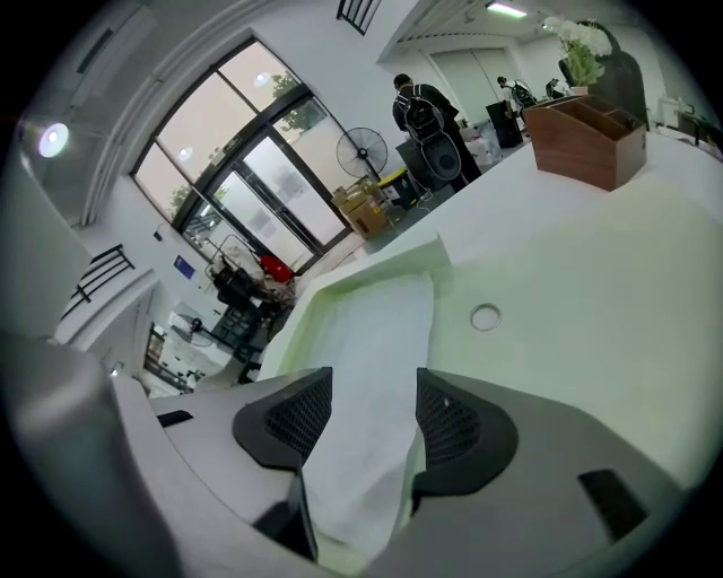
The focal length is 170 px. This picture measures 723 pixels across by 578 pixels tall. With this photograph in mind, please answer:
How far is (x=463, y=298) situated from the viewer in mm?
163

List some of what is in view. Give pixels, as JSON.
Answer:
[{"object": "tray", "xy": [565, 283]}]

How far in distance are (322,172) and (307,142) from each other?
582mm

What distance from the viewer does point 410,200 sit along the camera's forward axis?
2298 mm

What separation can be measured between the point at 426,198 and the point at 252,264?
120.57 inches

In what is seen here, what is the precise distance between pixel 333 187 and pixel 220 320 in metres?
3.321

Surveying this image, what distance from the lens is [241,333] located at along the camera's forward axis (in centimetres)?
291.9

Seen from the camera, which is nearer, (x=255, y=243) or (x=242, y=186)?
(x=242, y=186)

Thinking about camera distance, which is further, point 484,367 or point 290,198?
point 290,198

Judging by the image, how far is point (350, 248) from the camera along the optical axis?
2709 millimetres

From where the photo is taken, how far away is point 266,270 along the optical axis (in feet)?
8.973

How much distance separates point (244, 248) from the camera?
2572 mm

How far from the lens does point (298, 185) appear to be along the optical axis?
8.539 feet

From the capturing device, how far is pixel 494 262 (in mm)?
166

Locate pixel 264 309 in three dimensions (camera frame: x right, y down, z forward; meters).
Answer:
(-1.493, 0.318, 2.204)

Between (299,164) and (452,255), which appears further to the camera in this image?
(299,164)

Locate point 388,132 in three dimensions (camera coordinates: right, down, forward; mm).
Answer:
(300, -2551, 2230)

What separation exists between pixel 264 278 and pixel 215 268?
36.51 inches
